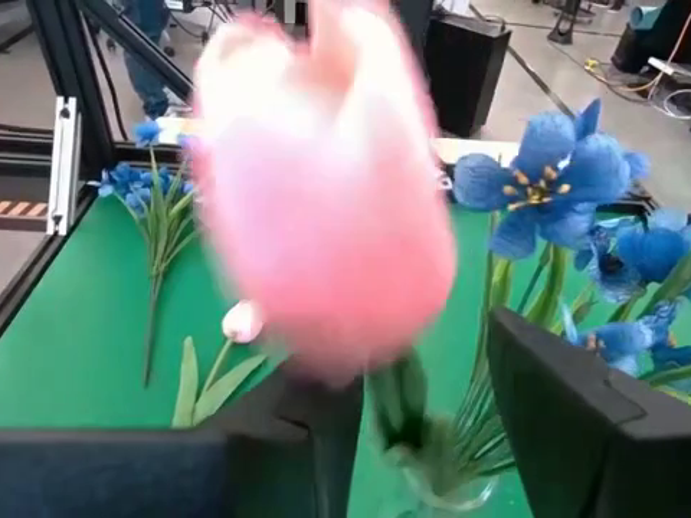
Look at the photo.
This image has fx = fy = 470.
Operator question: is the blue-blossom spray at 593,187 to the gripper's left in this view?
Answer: No
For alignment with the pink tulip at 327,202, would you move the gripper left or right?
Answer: Left!
